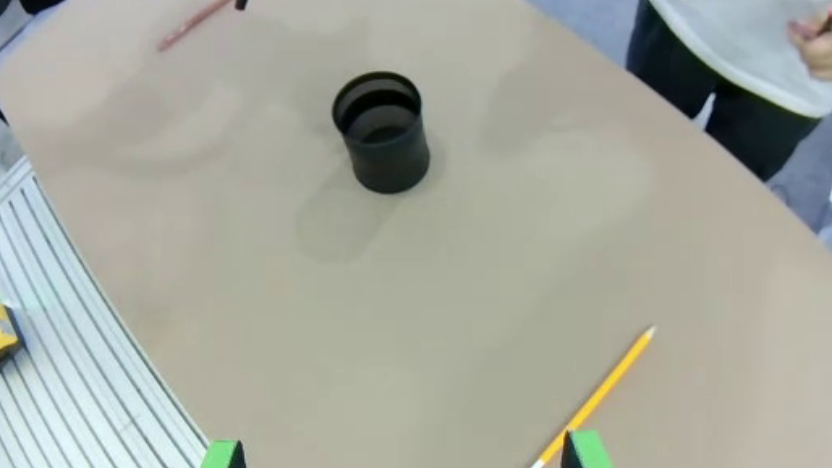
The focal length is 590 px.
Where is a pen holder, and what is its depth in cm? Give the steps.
Pixel: (379, 122)
Opposite edges: (363, 74), (407, 188)
Size in the image = √((407 − 363)² + (188 − 74)²) = 122 px
True size ≈ 12.0 cm
Depth = focal length × true size / size in the image = 590 × 12.0 / 122 = 58.0 cm
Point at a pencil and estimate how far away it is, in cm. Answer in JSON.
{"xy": [641, 342], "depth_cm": 51.5}
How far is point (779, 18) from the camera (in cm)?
54.5
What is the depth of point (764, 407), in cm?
48.2
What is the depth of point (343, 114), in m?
0.539
